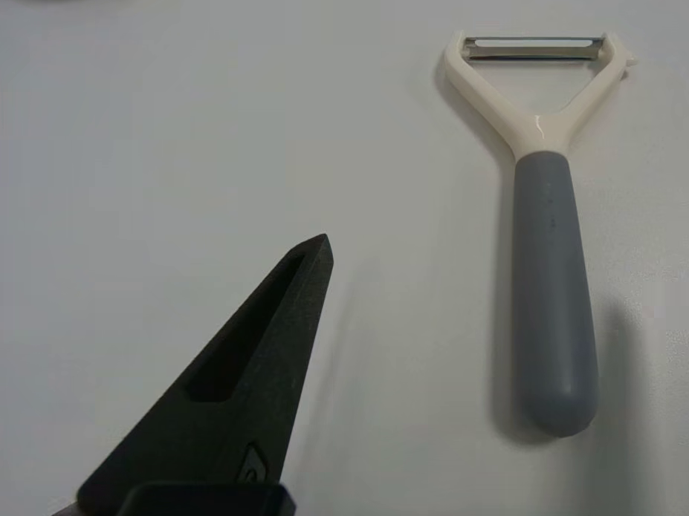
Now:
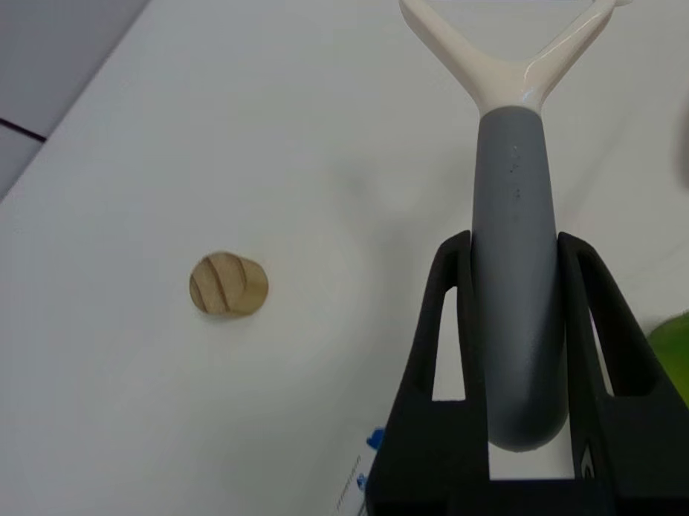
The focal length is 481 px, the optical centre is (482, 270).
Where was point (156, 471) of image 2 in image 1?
out of view
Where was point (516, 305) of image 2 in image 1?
moved
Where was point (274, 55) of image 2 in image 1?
out of view
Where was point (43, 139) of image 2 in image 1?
out of view
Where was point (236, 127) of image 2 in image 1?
out of view
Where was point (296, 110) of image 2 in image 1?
out of view
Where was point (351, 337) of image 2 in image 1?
out of view
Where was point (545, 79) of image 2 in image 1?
moved
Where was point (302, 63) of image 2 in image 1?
out of view
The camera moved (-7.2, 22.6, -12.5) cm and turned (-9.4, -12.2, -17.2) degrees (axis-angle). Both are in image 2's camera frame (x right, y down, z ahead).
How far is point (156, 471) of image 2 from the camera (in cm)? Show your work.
Same point in image 1: out of view, so can't triangulate
Depth by eye ≈ 25.0 cm
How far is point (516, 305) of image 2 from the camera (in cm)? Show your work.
Same point in image 1: it moved, so can't triangulate
Depth by eye ≈ 10.9 cm
